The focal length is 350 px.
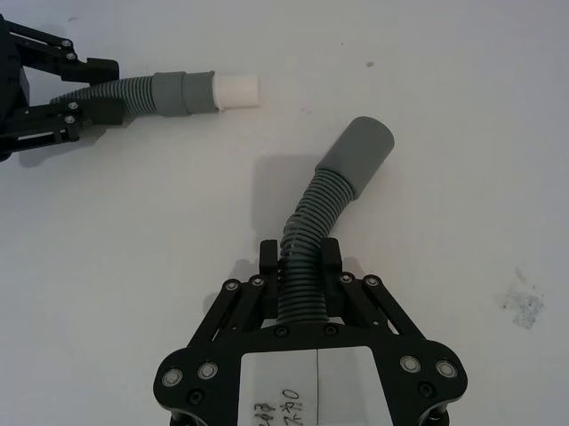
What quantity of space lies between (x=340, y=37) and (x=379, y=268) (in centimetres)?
16.3

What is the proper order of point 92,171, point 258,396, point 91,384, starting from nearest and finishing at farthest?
point 258,396 < point 91,384 < point 92,171

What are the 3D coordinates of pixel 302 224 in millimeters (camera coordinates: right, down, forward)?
(8, 5, 168)

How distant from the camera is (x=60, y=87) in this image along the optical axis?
24.1cm

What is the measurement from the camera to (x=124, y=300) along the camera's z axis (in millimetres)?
182

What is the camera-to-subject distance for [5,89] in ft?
0.557

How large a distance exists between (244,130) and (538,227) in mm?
171

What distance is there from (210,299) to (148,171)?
0.290 feet

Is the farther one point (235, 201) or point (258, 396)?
point (235, 201)

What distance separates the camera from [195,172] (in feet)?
0.680

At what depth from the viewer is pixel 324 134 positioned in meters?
0.210

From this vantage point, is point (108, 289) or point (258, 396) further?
point (108, 289)

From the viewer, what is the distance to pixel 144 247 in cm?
19.2

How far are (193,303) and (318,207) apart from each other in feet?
0.265

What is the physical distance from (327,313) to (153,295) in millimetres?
93

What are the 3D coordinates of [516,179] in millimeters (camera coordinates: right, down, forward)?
(126, -18, 189)

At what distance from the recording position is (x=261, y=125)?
0.216 meters

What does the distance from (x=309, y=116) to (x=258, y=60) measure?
0.060m

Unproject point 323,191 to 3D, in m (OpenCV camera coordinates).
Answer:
(0.018, -0.011, 0.172)

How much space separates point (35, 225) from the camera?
20.3 centimetres

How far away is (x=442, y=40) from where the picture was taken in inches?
9.13

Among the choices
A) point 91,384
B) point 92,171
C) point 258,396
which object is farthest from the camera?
point 92,171
